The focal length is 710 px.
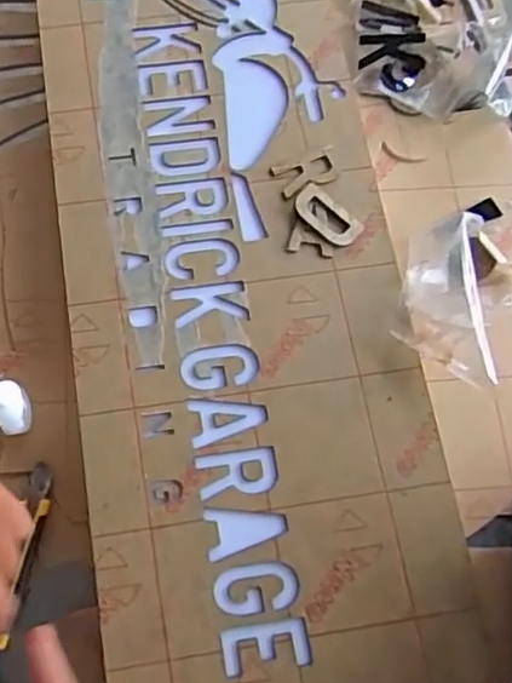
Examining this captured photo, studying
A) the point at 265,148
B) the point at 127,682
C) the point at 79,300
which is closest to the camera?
the point at 127,682

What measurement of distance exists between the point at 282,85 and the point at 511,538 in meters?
0.476

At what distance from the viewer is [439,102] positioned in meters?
0.776

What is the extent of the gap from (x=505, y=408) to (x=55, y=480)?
41.8cm

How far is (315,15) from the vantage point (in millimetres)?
750

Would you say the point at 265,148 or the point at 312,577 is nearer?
the point at 312,577

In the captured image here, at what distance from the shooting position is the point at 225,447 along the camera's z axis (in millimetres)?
608

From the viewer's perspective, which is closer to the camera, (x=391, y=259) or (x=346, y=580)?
(x=346, y=580)

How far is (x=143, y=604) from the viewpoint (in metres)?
0.564

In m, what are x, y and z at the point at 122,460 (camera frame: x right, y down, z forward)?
(-0.113, 0.100, 0.592)

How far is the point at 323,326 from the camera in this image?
651 mm

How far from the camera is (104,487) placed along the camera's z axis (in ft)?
1.914

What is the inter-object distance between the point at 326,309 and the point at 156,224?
174 millimetres

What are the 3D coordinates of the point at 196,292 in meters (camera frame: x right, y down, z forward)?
(-0.055, -0.045, 0.642)

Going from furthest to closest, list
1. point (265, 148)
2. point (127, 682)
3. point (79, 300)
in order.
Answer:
1. point (265, 148)
2. point (79, 300)
3. point (127, 682)

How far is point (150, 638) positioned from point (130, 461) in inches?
5.40

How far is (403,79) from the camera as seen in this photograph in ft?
2.537

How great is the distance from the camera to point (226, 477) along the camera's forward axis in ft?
1.976

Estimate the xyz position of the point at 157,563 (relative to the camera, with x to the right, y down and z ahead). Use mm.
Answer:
(-81, 179, 575)

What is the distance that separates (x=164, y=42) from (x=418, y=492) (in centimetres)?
49.4

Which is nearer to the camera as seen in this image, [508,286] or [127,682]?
[127,682]

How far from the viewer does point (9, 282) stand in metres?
0.659

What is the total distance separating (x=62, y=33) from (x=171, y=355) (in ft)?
1.206
